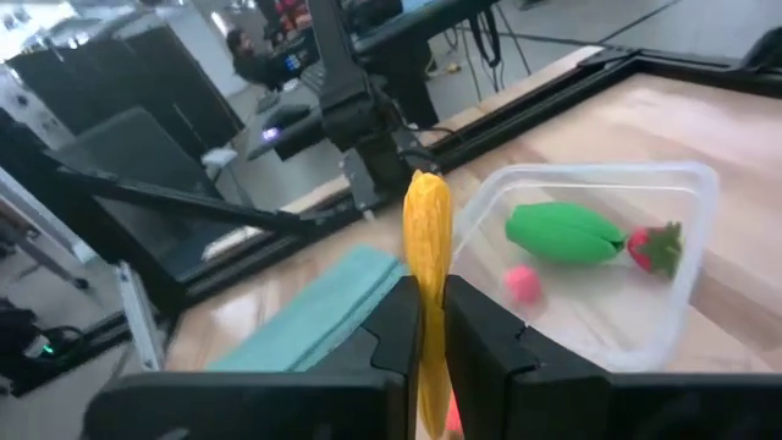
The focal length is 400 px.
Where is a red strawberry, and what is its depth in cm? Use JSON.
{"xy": [653, 242], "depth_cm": 27.9}
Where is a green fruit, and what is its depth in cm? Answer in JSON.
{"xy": [563, 232], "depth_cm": 31.0}
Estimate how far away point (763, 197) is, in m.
0.305
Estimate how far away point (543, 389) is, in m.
0.049
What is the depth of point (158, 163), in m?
1.753
